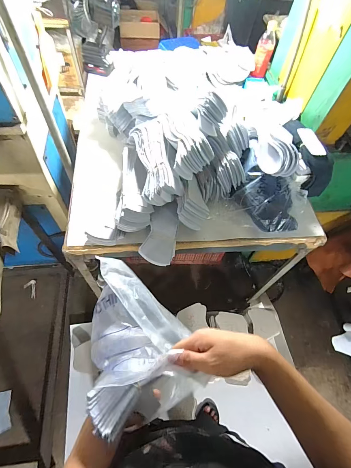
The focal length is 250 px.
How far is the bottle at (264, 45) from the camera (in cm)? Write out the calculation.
Endpoints: (273, 19), (256, 78)
Real span: about 25.0 cm
Span in pixels = sqrt((273 - 256)^2 + (78 - 19)^2) = 61 px
Distance from the camera = focal length * real span / span in pixels = 250 * 25.0 / 61 = 102.5 cm
